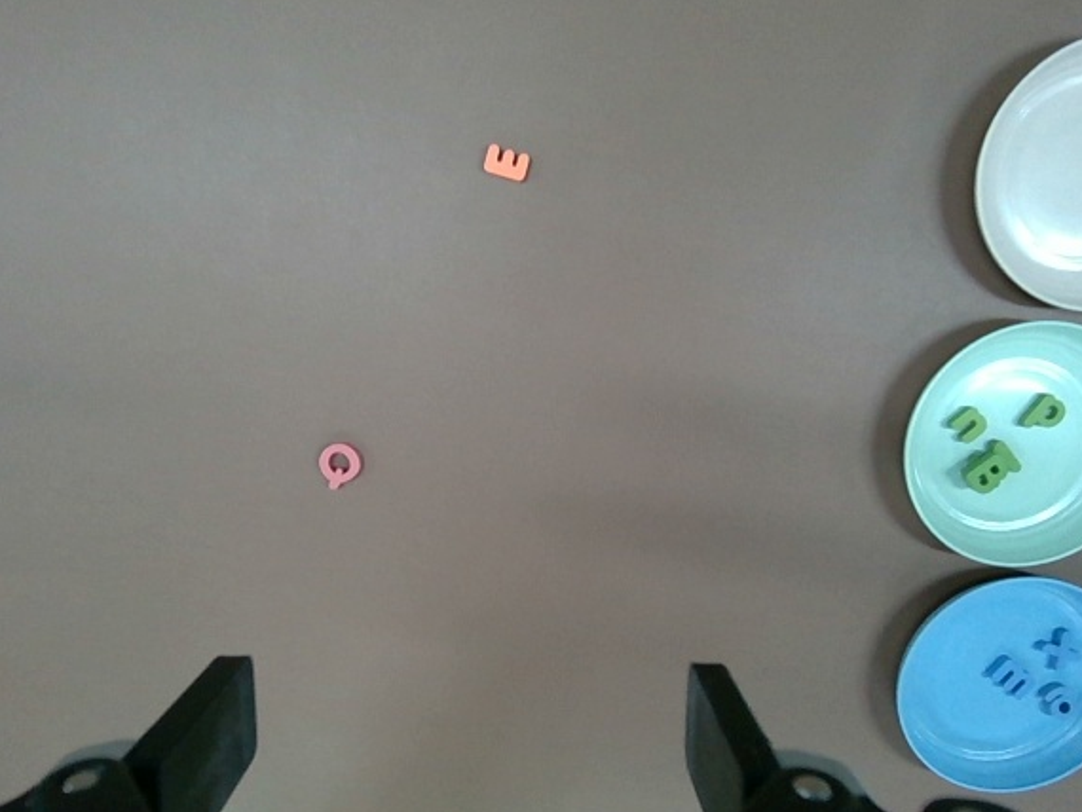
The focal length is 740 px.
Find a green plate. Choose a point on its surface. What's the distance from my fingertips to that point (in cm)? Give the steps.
Where the fingertips would meet: at (472, 697), depth ≈ 16.4 cm
Green plate: at (999, 515), depth ≈ 60.3 cm
Ahead = object depth − fingertip depth = 60.3 − 16.4 = 43.9 cm
Right of the fingertips ≈ 40.8 cm
Down from the fingertips ≈ 1.6 cm
Distance = √(ahead² + right² + down²) = √(43.9² + 40.8² + 1.6²) = 60.0 cm
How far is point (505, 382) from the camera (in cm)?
59.1
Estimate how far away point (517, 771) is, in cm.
65.4
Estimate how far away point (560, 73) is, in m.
0.548
